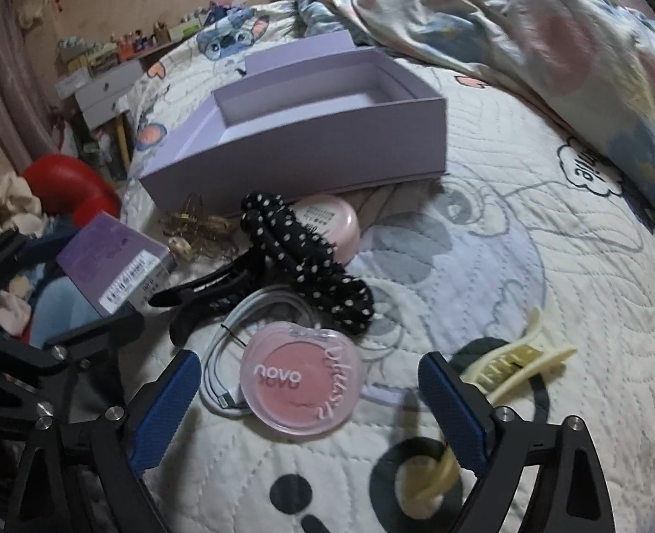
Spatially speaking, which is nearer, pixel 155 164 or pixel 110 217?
pixel 110 217

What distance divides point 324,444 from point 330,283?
2.94 inches

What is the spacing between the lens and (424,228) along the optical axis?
0.177 meters

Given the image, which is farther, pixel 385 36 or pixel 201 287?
pixel 385 36

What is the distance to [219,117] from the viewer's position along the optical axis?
1.041ft

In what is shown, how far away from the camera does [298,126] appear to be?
6.15 inches

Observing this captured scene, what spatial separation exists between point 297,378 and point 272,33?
0.946m

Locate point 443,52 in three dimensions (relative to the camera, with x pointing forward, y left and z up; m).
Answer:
(0.354, -0.203, 0.360)

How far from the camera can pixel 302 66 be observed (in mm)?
295

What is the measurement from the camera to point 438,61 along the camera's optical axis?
361mm

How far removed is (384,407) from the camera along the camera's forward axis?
117 millimetres

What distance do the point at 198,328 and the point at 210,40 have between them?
2.794ft

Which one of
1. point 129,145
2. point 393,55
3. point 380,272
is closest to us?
point 380,272

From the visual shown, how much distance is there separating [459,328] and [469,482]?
0.260ft

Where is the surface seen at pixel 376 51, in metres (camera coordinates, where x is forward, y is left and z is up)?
(0.272, -0.064, 0.261)

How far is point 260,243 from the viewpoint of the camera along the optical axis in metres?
0.146

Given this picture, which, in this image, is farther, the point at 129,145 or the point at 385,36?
the point at 129,145

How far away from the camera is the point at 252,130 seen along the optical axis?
306 mm

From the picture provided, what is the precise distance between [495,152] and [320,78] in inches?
9.14

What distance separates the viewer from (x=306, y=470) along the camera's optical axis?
99mm

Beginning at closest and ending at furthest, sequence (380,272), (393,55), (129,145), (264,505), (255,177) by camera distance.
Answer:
(264,505), (380,272), (255,177), (393,55), (129,145)

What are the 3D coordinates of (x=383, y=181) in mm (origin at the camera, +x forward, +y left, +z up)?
(190, -40, 59)

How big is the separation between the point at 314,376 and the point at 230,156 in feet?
0.462
